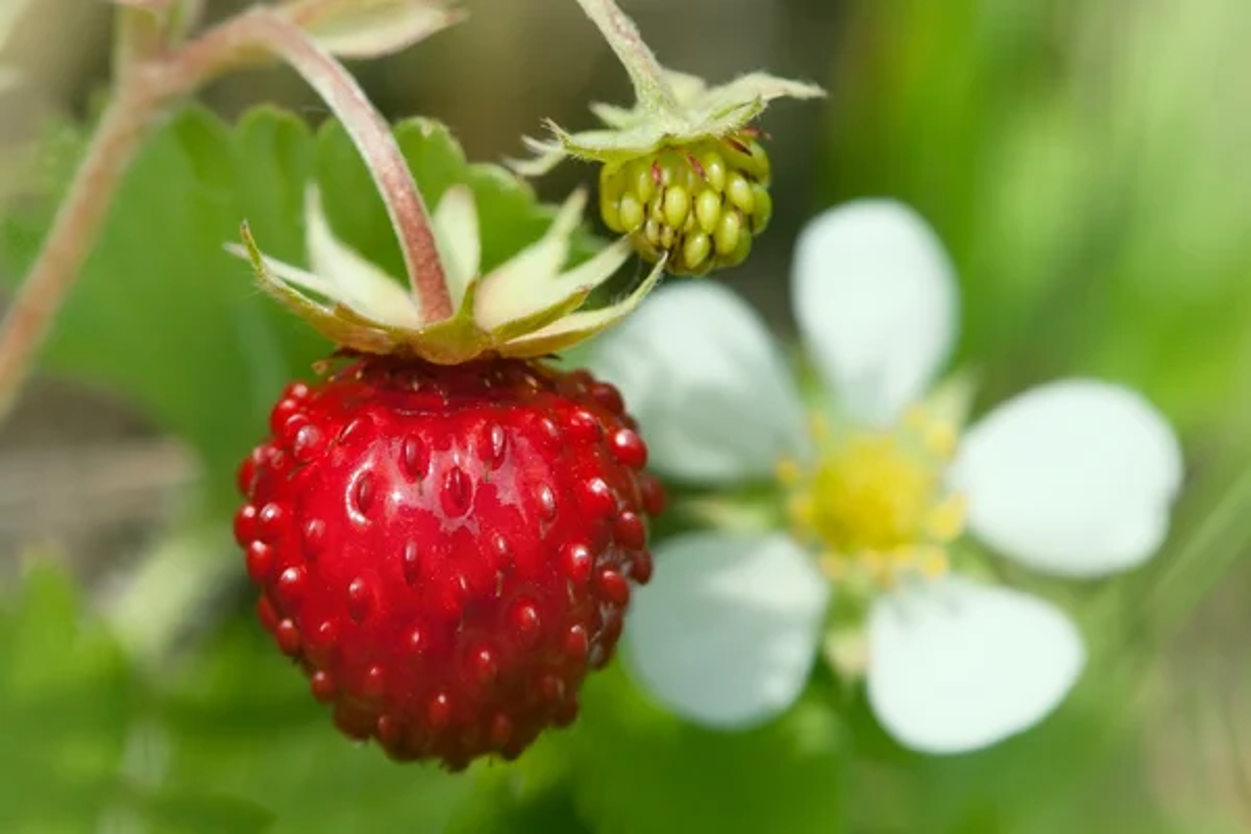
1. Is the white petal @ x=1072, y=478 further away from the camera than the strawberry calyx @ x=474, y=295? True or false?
True
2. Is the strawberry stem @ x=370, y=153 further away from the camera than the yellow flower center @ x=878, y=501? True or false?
False
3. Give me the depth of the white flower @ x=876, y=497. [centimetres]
8.6 centimetres, roughly.
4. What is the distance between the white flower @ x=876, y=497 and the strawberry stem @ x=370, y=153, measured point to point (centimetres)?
Somewhere around 2.7 centimetres.
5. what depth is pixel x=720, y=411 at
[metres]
It's roughly 0.085 metres from the lens.
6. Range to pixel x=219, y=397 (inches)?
The depth is 3.4 inches.
